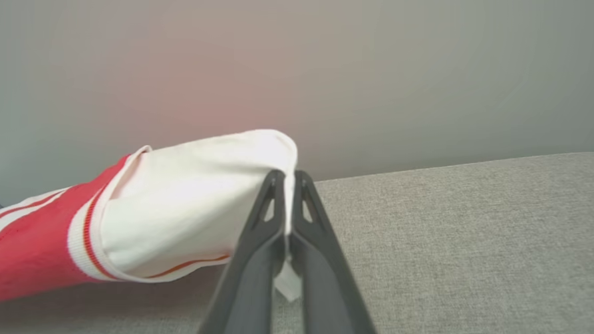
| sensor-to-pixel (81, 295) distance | 229 mm |
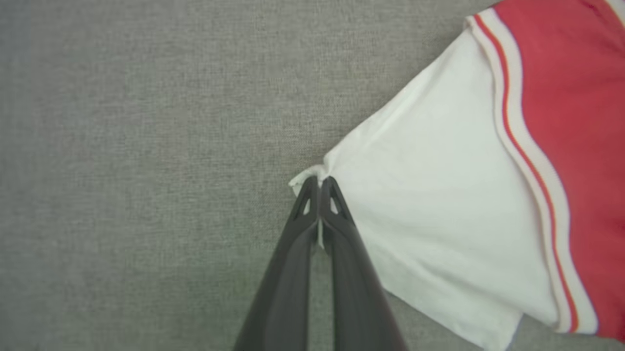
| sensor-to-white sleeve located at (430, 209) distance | 119 mm |
